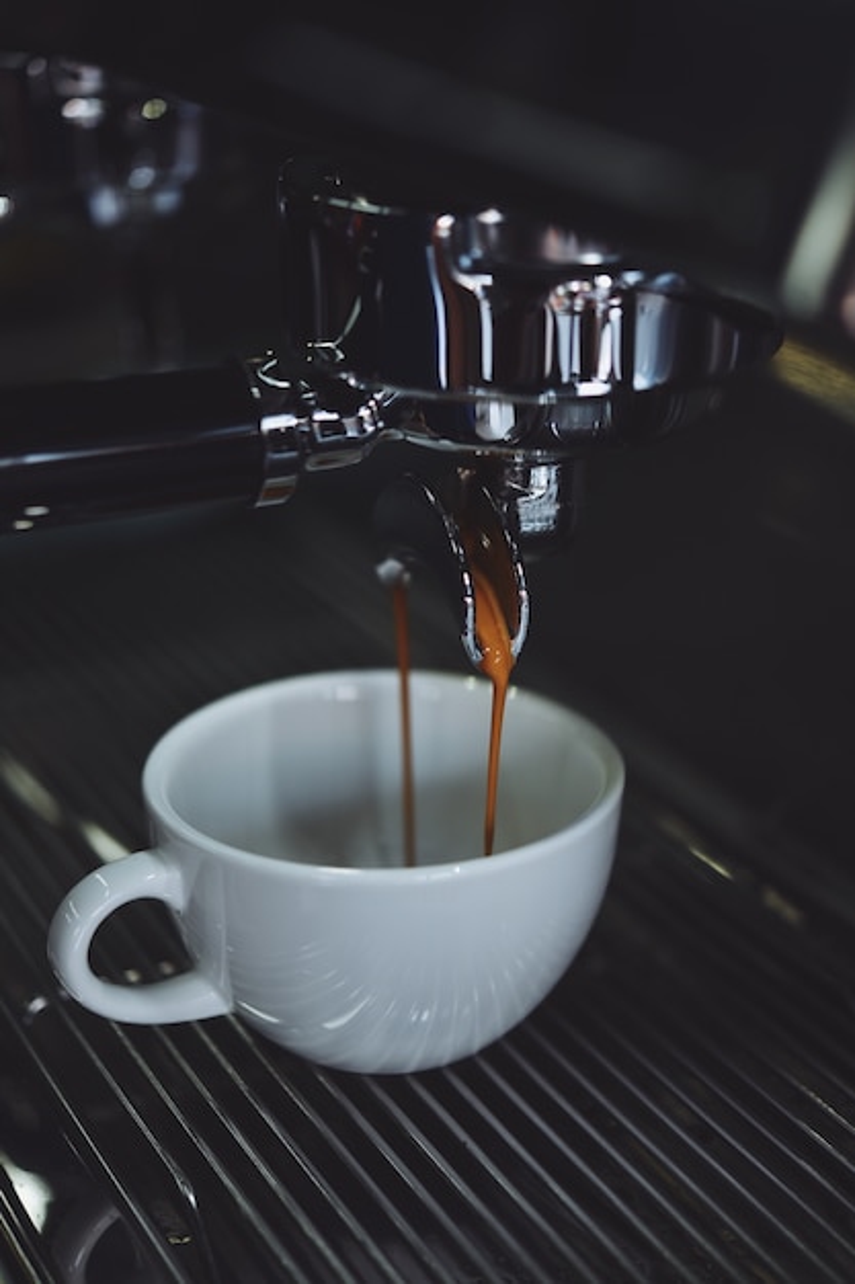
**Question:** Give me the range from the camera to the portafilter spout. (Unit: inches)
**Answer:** 17.9 inches

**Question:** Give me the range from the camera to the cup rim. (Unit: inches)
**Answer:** 17.5 inches

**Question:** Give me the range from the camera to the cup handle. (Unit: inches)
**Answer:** 18.0 inches

